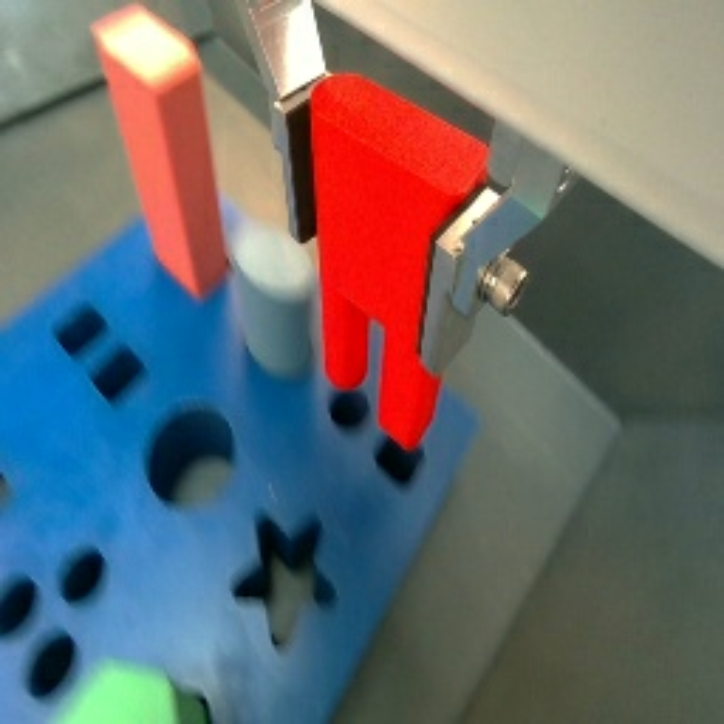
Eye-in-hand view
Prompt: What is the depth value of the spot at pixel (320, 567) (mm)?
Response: 202

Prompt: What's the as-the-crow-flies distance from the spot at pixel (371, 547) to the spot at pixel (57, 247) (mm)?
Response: 296

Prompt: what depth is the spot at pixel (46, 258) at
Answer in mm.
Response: 327

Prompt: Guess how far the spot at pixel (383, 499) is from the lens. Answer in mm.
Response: 219

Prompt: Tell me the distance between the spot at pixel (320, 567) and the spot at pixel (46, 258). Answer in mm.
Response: 280

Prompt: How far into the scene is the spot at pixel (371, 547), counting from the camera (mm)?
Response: 208

